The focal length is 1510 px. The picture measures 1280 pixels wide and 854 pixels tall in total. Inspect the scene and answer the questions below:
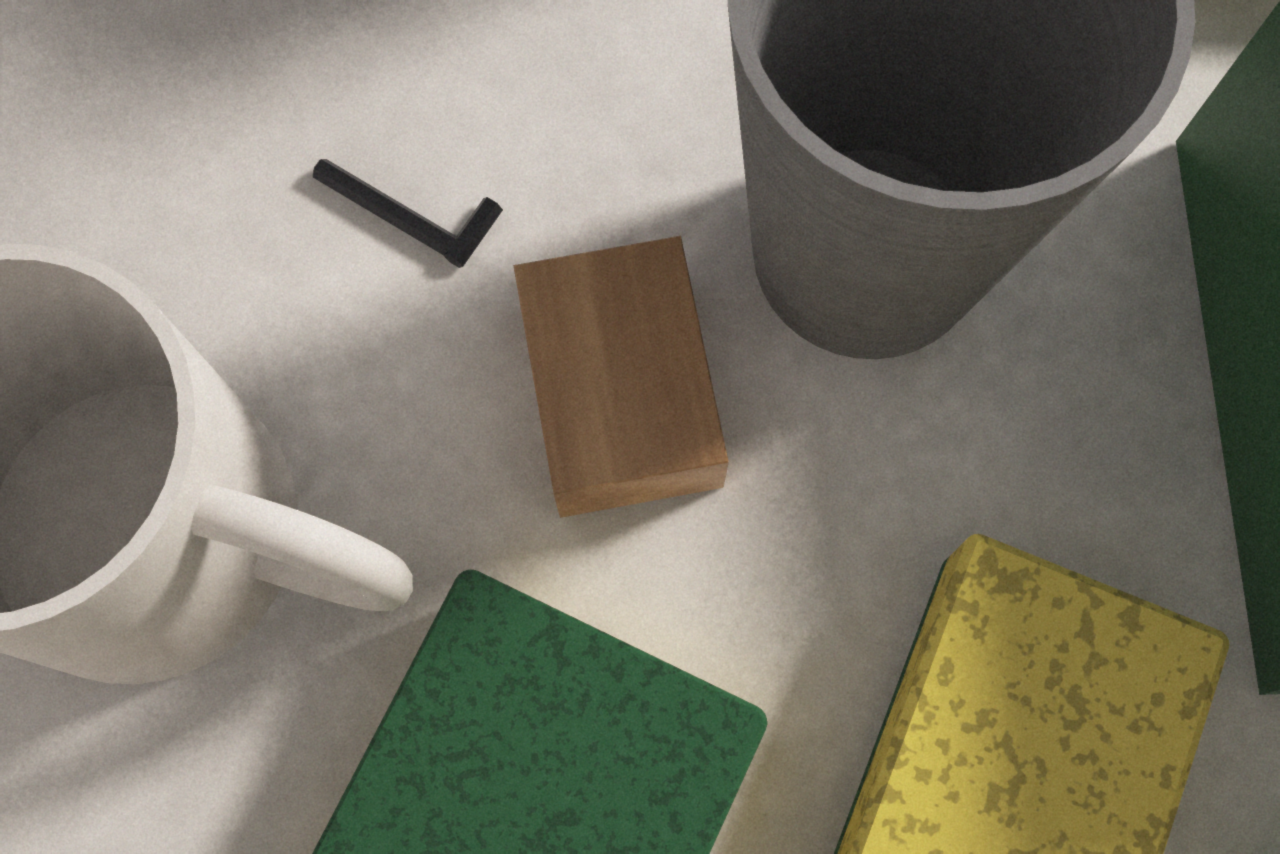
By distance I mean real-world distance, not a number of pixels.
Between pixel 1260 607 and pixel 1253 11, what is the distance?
153 mm

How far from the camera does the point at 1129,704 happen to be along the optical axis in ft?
0.996

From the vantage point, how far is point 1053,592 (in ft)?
1.016

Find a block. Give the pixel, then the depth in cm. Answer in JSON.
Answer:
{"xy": [621, 376], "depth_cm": 32.9}

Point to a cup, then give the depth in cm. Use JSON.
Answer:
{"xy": [933, 130], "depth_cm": 35.0}

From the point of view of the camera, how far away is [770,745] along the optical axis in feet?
1.085

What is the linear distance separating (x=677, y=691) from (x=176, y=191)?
0.574 feet

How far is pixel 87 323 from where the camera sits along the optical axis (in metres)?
0.309

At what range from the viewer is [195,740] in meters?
0.332

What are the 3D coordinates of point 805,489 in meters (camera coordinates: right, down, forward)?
(0.038, 0.014, 0.346)

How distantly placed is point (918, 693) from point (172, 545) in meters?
0.148

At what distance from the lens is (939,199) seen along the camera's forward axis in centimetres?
24.4

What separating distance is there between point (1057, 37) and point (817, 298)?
0.230 feet

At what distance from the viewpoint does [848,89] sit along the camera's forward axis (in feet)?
1.114

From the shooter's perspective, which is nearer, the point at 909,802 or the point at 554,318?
the point at 909,802

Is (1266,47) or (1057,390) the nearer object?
(1266,47)

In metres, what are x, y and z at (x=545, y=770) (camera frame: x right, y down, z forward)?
(-0.019, 0.069, 0.302)

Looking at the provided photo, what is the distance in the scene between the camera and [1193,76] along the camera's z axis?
0.374m

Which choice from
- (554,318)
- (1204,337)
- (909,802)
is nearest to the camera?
(909,802)
